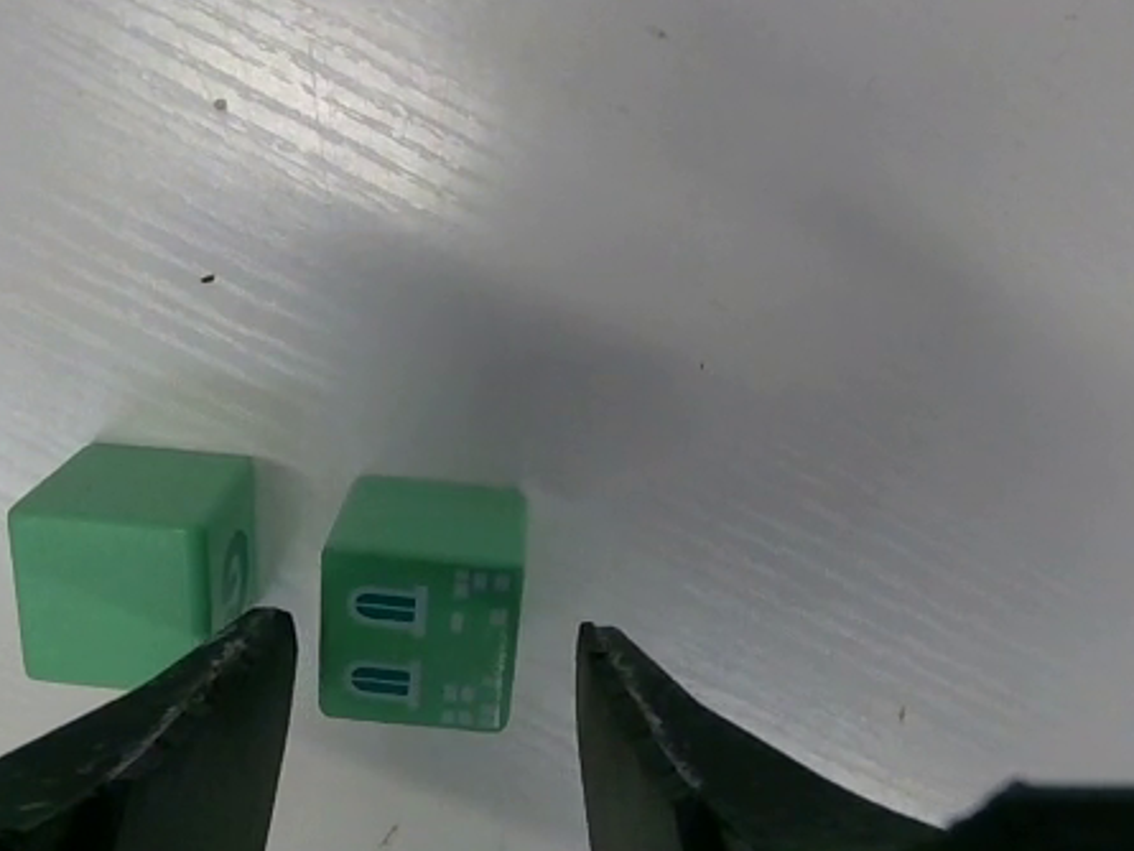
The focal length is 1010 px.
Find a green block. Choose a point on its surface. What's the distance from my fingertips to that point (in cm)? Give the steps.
Where the fingertips would meet: pixel (427, 638), depth ≈ 14.9 cm
Green block: pixel (131, 543), depth ≈ 14.6 cm
Forward = object depth - fingertip depth = 14.6 - 14.9 = -0.3 cm
Right of the fingertips ≈ -4.3 cm
Down from the fingertips ≈ -1.4 cm
Straight-line distance = √(forward² + right² + down²) = √((-0.3)² + (-4.3)² + (-1.4)²) = 4.5 cm
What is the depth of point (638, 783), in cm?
9.0
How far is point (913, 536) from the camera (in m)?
0.168
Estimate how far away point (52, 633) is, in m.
0.152
